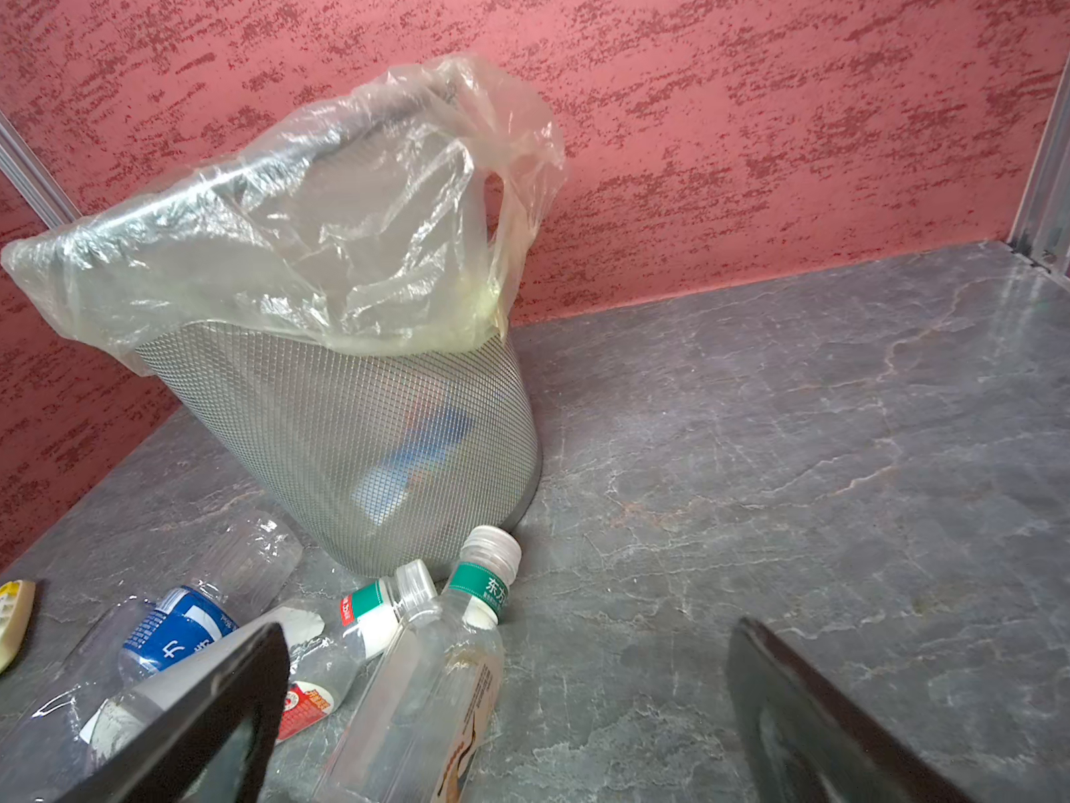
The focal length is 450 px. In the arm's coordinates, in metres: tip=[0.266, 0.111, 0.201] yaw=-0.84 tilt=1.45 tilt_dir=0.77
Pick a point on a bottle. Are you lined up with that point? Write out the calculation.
Bottle: pixel (418, 726)
Spot straight below the gripper: below the image
Error right in the image ≈ -0.116 m
Error up in the image ≈ 0.070 m
Image right, in the arm's axes = (cos(yaw), sin(yaw)) = (cos(-0.84), sin(-0.84)) = (0.667, -0.745)
Image up, in the arm's axes = (-sin(yaw), cos(yaw)) = (0.745, 0.667)
Move = error right · image right + error up · image up = -0.116 · (0.667, -0.745) + 0.070 · (0.745, 0.667) = (-0.025, 0.133) m
New position = tip + move = (0.266, 0.111) + (-0.025, 0.133) = (0.241, 0.244) m
Length of the move = √((-0.025)² + 0.133²) = 0.135 m
Lined up (within 0.02 m)? 0.135 ≥ 0.02, so no
